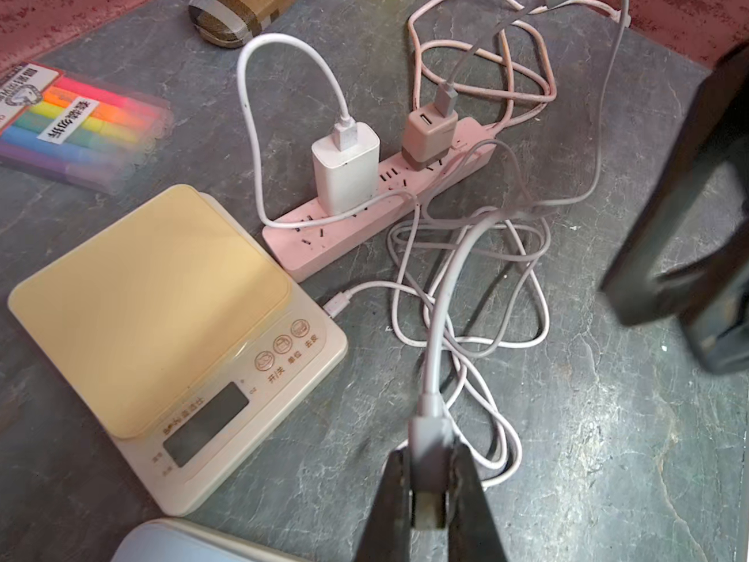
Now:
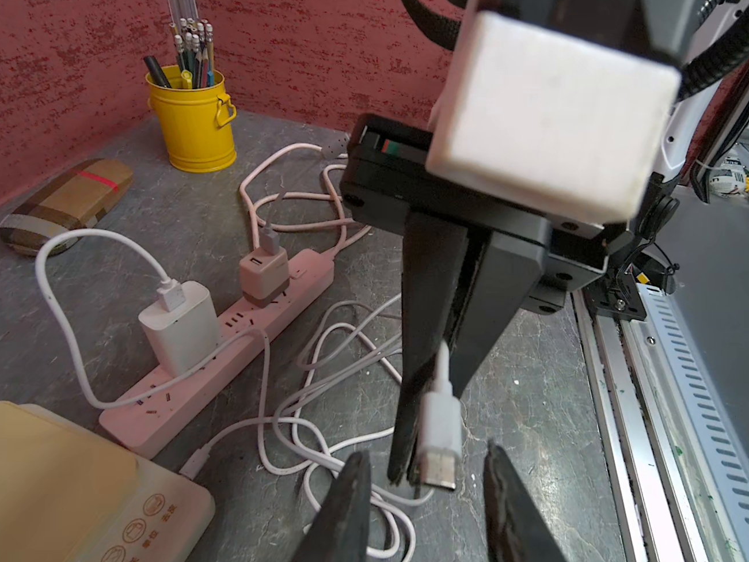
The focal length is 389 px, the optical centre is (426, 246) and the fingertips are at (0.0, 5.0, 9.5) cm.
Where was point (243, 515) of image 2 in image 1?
[369, 365]
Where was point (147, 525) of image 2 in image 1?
[293, 344]
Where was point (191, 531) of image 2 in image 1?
[326, 364]
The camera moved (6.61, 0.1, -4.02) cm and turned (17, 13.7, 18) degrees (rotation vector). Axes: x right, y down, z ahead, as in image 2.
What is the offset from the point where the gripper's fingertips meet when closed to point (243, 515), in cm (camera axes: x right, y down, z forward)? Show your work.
In image 1: (369, 365)
Lens distortion: small
Corrected for the turn = (369, 365) rotated by (-17, -13.7, -18) degrees = (322, 552)
Parallax in x = 322 − 243 = 79 px
Pixels from centre = 322 − 426 = -104 px
Depth = (focal length × move right − pixels from centre × move ahead) / parallax = (389 × 6.61 − (-104) × (-4.02)) / 79 = (2571.29 − 418.08) / 79 = 2153.21 / 79 = 27.3 cm
Right of the camera ≈ -12.8 cm
Down from the camera ≈ 17.7 cm
Offset = (right, down, depth) − fingertips = (-12.8, 17.7, 27.3) − (0.0, 5.0, 9.5) = (-12.8, 12.7, 17.8) cm
If I closed now, would that point be between the fingertips? no
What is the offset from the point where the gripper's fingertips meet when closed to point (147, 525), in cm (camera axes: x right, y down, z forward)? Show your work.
In image 1: (293, 344)
Lens distortion: small
Corrected for the turn = (293, 344) rotated by (-17, -13.7, -18) degrees = (217, 569)
Parallax in x = 217 − 147 = 70 px
Pixels from centre = 217 − 426 = -209 px
Depth = (focal length × move right − pixels from centre × move ahead) / parallax = (389 × 6.61 − (-209) × (-4.02)) / 70 = (2571.29 − 840.18) / 70 = 1731.11 / 70 = 24.7 cm
Right of the camera ≈ -17.8 cm
Down from the camera ≈ 16.6 cm
Offset = (right, down, depth) − fingertips = (-17.8, 16.6, 24.7) − (0.0, 5.0, 9.5) = (-17.8, 11.6, 15.2) cm
If I closed now, would that point be between the fingertips? no
